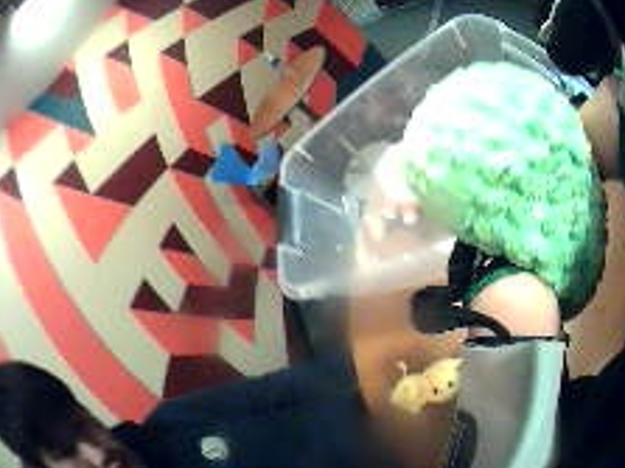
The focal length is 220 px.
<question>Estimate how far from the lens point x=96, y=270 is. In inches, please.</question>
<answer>Somewhere near 31.6 in.</answer>
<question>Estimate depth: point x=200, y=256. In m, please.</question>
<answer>I'd estimate 1.445 m.</answer>
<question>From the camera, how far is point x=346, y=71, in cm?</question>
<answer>229.5 cm, roughly.</answer>
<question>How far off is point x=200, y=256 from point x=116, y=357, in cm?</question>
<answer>Looks like 88.2 cm.</answer>
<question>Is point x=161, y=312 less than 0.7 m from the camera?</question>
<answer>No</answer>
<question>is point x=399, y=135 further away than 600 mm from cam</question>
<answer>No</answer>
